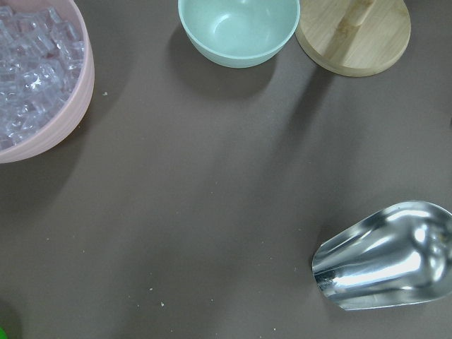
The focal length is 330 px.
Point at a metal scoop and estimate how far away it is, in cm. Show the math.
Location: (390, 260)
Endpoints: (378, 211), (389, 306)
Size in pixels = √((389 − 378)² + (306 − 211)²) = 96 px
Actual size ≈ 9.5 cm
Depth = focal length × actual size / size in pixels = 330 × 9.5 / 96 = 32.7 cm
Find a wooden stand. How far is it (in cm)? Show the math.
Location: (355, 38)
Endpoints: (297, 38), (409, 38)
Size in pixels = 409 − 297 = 112 px
Actual size ≈ 14.2 cm
Depth = focal length × actual size / size in pixels = 330 × 14.2 / 112 = 41.8 cm
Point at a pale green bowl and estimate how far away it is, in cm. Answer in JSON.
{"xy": [237, 33], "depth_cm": 40.8}
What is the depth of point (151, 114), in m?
0.386
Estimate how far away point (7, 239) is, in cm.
34.8
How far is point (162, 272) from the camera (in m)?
0.346
